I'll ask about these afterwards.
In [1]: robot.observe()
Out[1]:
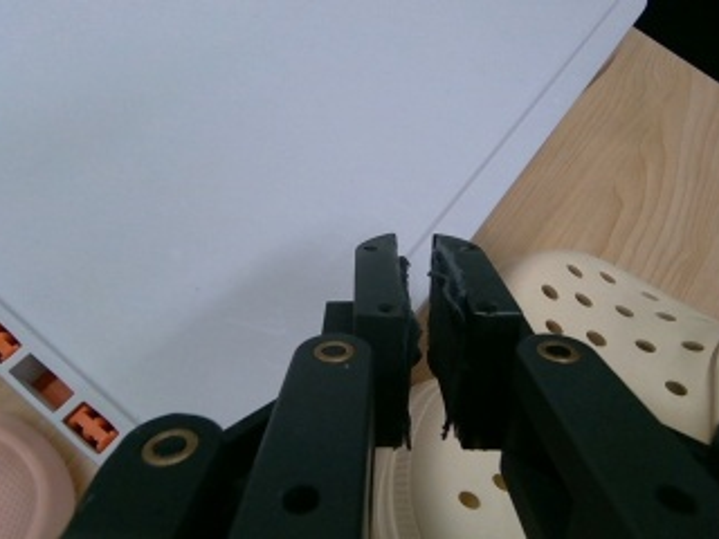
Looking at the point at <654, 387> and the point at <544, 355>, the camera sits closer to the point at <544, 355>.
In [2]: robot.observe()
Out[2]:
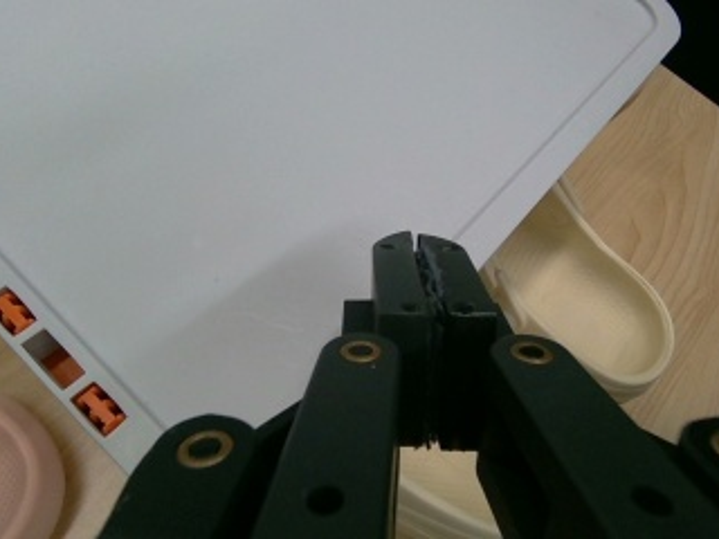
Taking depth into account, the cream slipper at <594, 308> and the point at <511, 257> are 6.4 cm apart.
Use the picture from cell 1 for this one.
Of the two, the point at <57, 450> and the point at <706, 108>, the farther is the point at <706, 108>.
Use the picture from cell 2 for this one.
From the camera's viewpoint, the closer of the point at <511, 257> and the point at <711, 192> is the point at <511, 257>.
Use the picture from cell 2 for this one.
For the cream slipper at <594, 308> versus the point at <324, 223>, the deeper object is the cream slipper at <594, 308>.
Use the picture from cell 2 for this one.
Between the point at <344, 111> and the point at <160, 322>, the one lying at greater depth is the point at <344, 111>.
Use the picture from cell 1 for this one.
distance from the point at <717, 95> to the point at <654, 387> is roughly 36.8 cm
